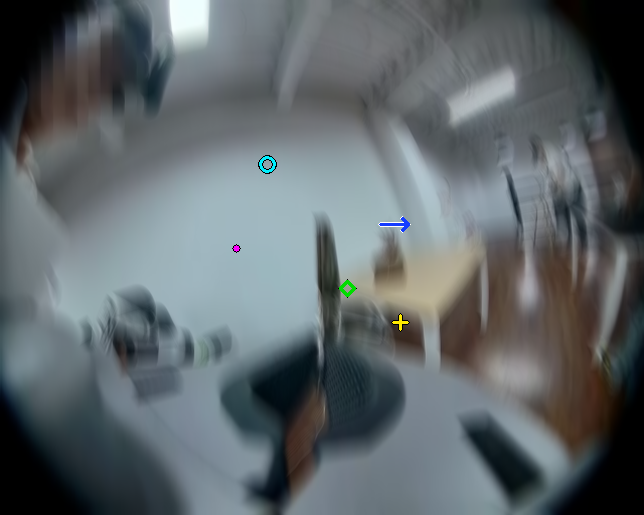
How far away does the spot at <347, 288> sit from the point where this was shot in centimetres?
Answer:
about 95.7 centimetres
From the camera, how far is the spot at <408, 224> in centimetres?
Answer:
about 157.5 centimetres
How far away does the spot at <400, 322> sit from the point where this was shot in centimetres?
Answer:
about 156.7 centimetres
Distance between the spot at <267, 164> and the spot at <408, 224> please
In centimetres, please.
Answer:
about 154.5 centimetres
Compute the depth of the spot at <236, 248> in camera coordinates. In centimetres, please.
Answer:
about 98.9 centimetres
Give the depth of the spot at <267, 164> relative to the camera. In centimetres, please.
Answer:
about 106.9 centimetres
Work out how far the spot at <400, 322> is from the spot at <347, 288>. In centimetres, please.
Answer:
about 110.3 centimetres
